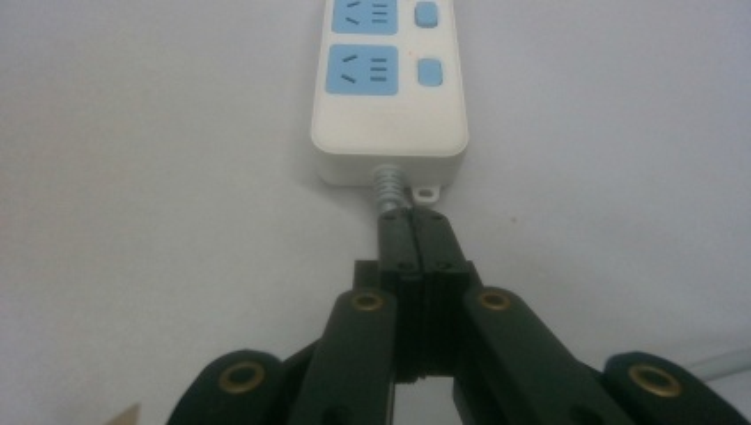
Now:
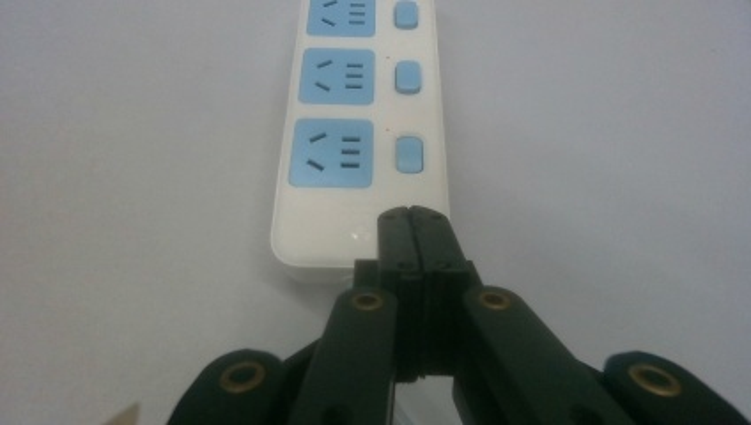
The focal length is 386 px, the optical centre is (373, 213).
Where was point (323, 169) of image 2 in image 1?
[355, 81]
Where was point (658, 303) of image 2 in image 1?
[652, 207]
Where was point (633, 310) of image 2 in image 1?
[630, 212]
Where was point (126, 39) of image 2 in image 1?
out of view
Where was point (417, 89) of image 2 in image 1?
[434, 23]
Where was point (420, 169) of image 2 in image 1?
[439, 83]
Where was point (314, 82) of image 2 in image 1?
[345, 17]
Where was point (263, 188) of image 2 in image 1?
[297, 113]
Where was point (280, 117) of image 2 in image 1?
[311, 58]
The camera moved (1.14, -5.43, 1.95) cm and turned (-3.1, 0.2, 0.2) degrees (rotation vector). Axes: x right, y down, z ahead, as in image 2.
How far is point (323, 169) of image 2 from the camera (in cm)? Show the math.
Match in image 1: (355, 81)
Lens distortion: small
Corrected for the turn = (355, 81) rotated by (3.1, -0.2, -0.2) degrees = (353, 57)
Parallax in y = 57 - 169 = -112 px
Pixels from centre = 57 - 213 = -156 px
Depth = (focal length * move down - pixels from centre * move ahead) / parallax = (386 * (-5.43) - (-156) * 1.95) / (-112) = (-2095.98 - (-304.2)) / (-112) = -1791.78 / (-112) = 16.0 cm
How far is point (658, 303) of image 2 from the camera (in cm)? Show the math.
Match in image 1: (652, 207)
Lens distortion: small
Corrected for the turn = (652, 207) rotated by (3.1, -0.2, -0.2) degrees = (651, 185)
Parallax in y = 185 - 303 = -118 px
Pixels from centre = 185 - 213 = -28 px
Depth = (focal length * move down - pixels from centre * move ahead) / parallax = (386 * (-5.43) - (-28) * 1.95) / (-118) = (-2095.98 - (-54.6)) / (-118) = -2041.38 / (-118) = 17.3 cm
